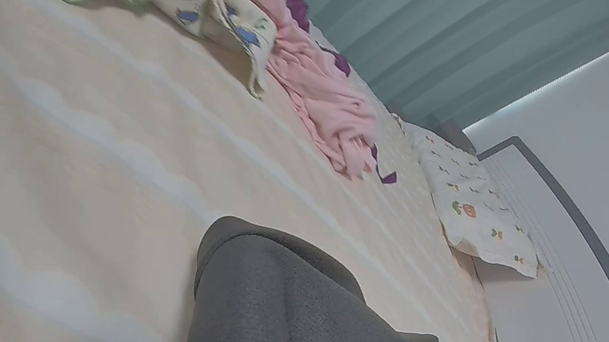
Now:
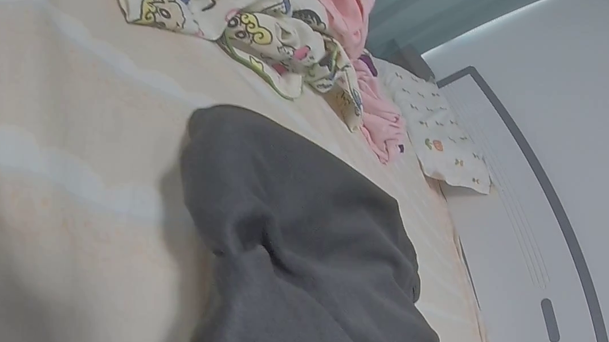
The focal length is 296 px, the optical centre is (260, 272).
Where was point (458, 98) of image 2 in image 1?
[500, 170]
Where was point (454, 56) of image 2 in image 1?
[498, 128]
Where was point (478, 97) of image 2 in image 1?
[524, 168]
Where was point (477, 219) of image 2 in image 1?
[519, 310]
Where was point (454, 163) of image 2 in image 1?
[491, 234]
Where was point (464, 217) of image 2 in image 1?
[504, 307]
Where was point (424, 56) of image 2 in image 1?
[465, 130]
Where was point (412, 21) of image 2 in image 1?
[452, 93]
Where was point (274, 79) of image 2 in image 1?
out of view
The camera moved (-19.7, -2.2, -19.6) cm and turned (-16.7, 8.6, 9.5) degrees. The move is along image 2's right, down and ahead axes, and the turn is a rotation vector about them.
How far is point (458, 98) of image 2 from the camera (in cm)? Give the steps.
Same point in image 1: (500, 170)
Lens distortion: too large to triangulate
Depth by eye ≈ 112.5 cm
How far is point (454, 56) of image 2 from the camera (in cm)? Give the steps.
Same point in image 1: (498, 128)
Lens distortion: too large to triangulate
Depth by eye ≈ 119.3 cm
